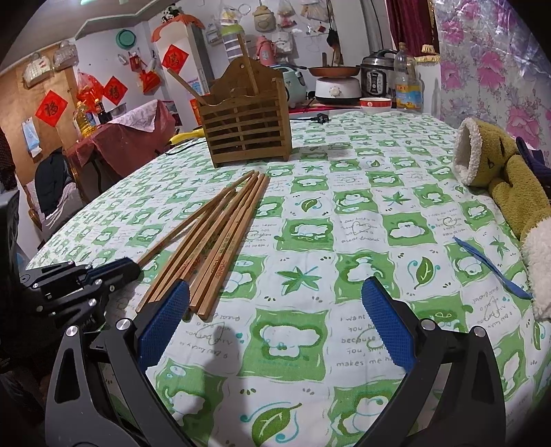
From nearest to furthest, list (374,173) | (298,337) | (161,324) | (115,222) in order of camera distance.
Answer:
1. (161,324)
2. (298,337)
3. (374,173)
4. (115,222)

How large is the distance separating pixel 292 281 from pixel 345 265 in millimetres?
39

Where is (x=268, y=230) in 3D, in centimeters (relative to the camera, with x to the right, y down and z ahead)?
(-0.7, 0.9, 19.1)

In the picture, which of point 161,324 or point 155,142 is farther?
point 155,142

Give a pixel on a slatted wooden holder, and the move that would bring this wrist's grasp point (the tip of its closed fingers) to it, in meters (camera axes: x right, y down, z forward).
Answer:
(246, 130), offset (-0.049, -0.184, 0.196)

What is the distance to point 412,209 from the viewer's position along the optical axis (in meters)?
0.175

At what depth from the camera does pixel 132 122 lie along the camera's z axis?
133.4 centimetres

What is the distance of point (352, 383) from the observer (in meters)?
0.075

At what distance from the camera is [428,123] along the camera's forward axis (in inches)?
17.69

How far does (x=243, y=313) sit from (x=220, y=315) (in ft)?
0.053

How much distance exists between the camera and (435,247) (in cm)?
13.2

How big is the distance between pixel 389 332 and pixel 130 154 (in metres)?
1.916

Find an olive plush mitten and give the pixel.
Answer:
(509, 179)

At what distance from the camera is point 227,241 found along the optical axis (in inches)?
7.09

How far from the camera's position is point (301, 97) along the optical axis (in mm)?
902

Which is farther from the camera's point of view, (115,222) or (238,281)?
(115,222)

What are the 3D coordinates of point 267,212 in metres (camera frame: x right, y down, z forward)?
(-0.008, -0.008, 0.217)

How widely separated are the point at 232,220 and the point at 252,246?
0.046m

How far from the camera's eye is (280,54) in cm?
181.2
